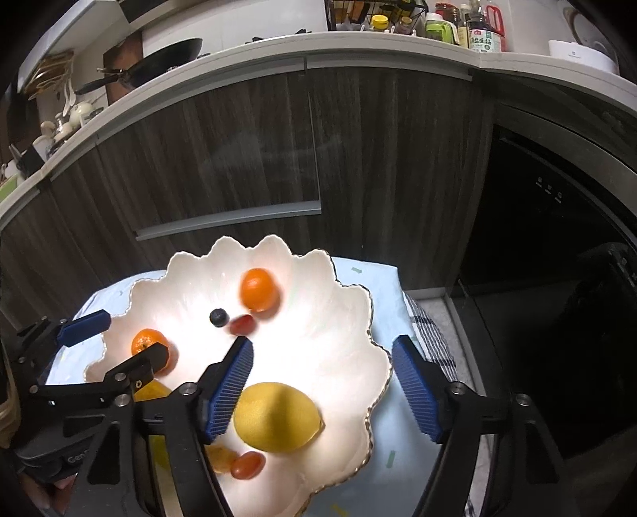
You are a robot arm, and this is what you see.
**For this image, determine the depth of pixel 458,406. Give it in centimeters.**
~5.9 cm

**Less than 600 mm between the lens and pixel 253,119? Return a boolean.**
True

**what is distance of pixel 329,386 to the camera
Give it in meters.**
~0.187 m

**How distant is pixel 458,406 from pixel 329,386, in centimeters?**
~14.2 cm

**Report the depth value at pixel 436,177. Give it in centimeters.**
~50.8 cm

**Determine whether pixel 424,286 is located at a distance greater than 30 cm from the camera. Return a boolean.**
True

